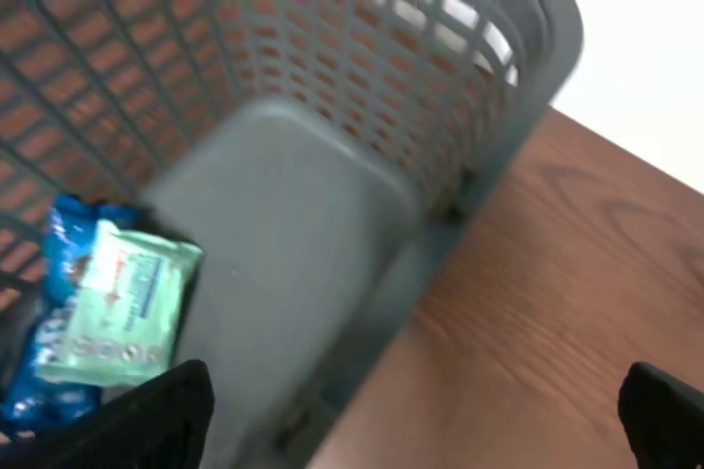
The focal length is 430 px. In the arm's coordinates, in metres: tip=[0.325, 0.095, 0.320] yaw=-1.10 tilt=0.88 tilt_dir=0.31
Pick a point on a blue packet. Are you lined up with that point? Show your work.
Blue packet: pixel (43, 404)
Spot straight below the gripper: (344, 407)
Error right in the picture ≈ -0.223 m
Error up in the picture ≈ -0.002 m
Picture right, in the arm's axes = (cos(yaw), sin(yaw)) = (cos(-1.10), sin(-1.10)) = (0.454, -0.891)
Picture up, in the arm's axes = (-sin(yaw), cos(yaw)) = (0.891, 0.454)
Move = error right × picture right + error up × picture up = -0.223 × (0.454, -0.891) + (-0.002) × (0.891, 0.454) = (-0.103, 0.198) m
Target = tip + move = (0.325, 0.095) + (-0.103, 0.198) = (0.222, 0.293) m
Length of the move = √((-0.103)² + 0.198²) = 0.223 m
Lined up (within 0.02 m)? 0.223 ≥ 0.02, so no
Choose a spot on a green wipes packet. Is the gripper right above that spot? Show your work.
Green wipes packet: pixel (116, 347)
Spot straight below the gripper: (344, 407)
Error right in the picture ≈ -0.179 m
Error up in the picture ≈ 0.039 m
Picture right, in the arm's axes = (cos(yaw), sin(yaw)) = (cos(-1.10), sin(-1.10)) = (0.454, -0.891)
Picture up, in the arm's axes = (-sin(yaw), cos(yaw)) = (0.891, 0.454)
Move = error right × picture right + error up × picture up = -0.179 × (0.454, -0.891) + 0.039 × (0.891, 0.454) = (-0.047, 0.177) m
Target = tip + move = (0.325, 0.095) + (-0.047, 0.177) = (0.278, 0.272) m
Length of the move = √((-0.047)² + 0.177²) = 0.183 m
Lined up (within 0.02 m)? 0.183 ≥ 0.02, so no
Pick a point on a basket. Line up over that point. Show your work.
Basket: pixel (301, 123)
Spot straight below the gripper: (344, 407)
Error right in the picture ≈ -0.070 m
Error up in the picture ≈ 0.293 m
Picture right, in the arm's axes = (cos(yaw), sin(yaw)) = (cos(-1.10), sin(-1.10)) = (0.454, -0.891)
Picture up, in the arm's axes = (-sin(yaw), cos(yaw)) = (0.891, 0.454)
Move = error right × picture right + error up × picture up = -0.070 × (0.454, -0.891) + 0.293 × (0.891, 0.454) = (0.229, 0.195) m
Target = tip + move = (0.325, 0.095) + (0.229, 0.195) = (0.554, 0.290) m
Length of the move = √(0.229² + 0.195²) = 0.301 m
Lined up already (within 0.02 m)? 0.301 ≥ 0.02, so no
